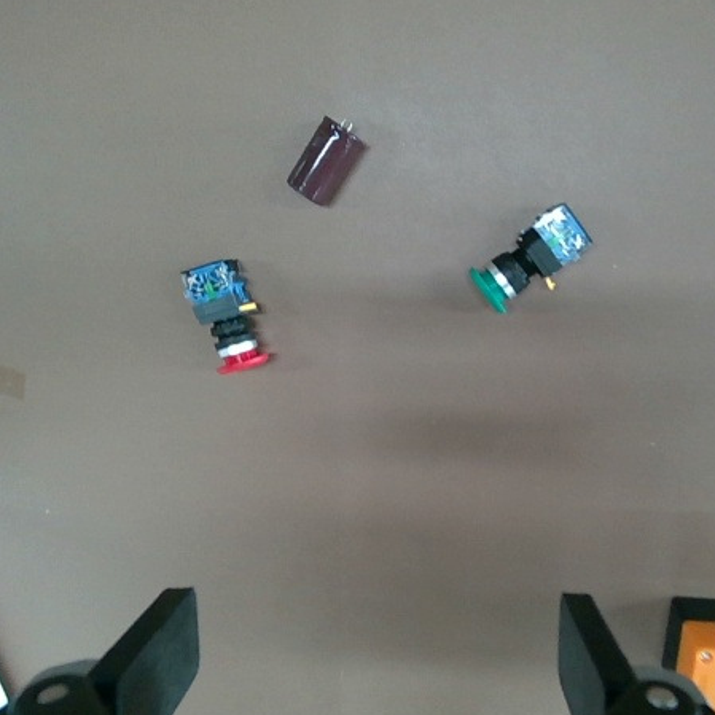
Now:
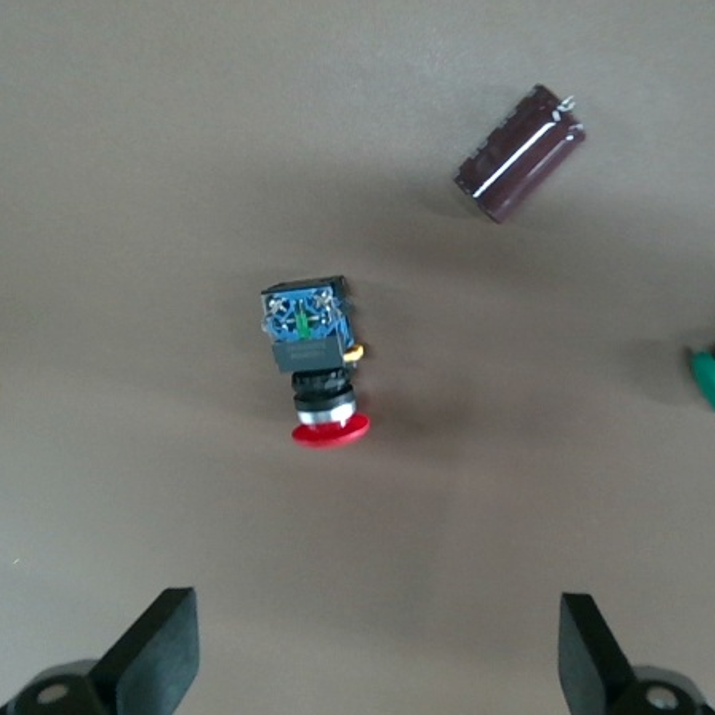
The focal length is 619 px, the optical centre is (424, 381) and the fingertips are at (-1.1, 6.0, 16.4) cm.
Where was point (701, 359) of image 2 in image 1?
[475, 273]
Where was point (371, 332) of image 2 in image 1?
[262, 294]
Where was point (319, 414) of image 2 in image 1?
[231, 349]
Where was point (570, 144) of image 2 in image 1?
[353, 148]
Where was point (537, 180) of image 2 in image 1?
[342, 175]
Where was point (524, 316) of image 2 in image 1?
[358, 266]
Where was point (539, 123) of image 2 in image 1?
[328, 139]
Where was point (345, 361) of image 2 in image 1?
[241, 310]
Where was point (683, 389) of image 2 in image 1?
[476, 299]
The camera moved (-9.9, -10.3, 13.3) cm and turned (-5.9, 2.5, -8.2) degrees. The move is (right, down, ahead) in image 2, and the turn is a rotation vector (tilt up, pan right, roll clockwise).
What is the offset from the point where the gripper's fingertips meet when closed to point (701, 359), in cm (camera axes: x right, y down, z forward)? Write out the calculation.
Match in image 1: (475, 273)
Lens distortion: small
With the camera's turn undone = (475, 273) rotated by (5.9, -2.5, 8.2) degrees = (469, 213)
Disparity in x = 469 - 701 = -232 px
Pixels from centre = 469 - 424 = 45 px
Depth = (focal length * move right - pixels from centre * move ahead) / disparity = (619 * (-9.9) - 45 * 13.3) / (-232) = (-6128.1 - 598.5) / (-232) = -6726.6 / (-232) = 29.0 cm
Right of the camera = (x - centre x) * depth / focal length = (701 - 424) * 29.0 / 619 = 13.0 cm
Down from the camera = (y - centre y) * depth / focal length = (359 - 381) * 29.0 / 619 = -1.0 cm
From the fingertips = (right, down, depth) - fingertips = (13.0, -1.0, 29.0) - (-1.1, 6.0, 16.4) = (14.1, -7.0, 12.6) cm
If I closed now, would that point be between the fingertips? no
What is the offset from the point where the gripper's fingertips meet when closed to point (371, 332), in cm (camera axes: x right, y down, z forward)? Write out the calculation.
Match in image 1: (262, 294)
Lens distortion: small
With the camera's turn undone = (262, 294) rotated by (5.9, -2.5, 8.2) degrees = (248, 201)
Disparity in y = 201 - 332 = -131 px
Pixels from centre = 201 - 381 = -180 px
Depth = (focal length * move down - pixels from centre * move ahead) / disparity = (619 * (-10.3) - (-180) * 13.3) / (-131) = (-6375.7 - (-2394)) / (-131) = -3981.7 / (-131) = 30.4 cm
Right of the camera = (x - centre x) * depth / focal length = (371 - 424) * 30.4 / 619 = -2.6 cm
Down from the camera = (y - centre y) * depth / focal length = (332 - 381) * 30.4 / 619 = -2.4 cm
From the fingertips = (right, down, depth) - fingertips = (-2.6, -2.4, 30.4) - (-1.1, 6.0, 16.4) = (-1.5, -8.4, 14.0) cm
If I closed now, would that point be between the fingertips? no
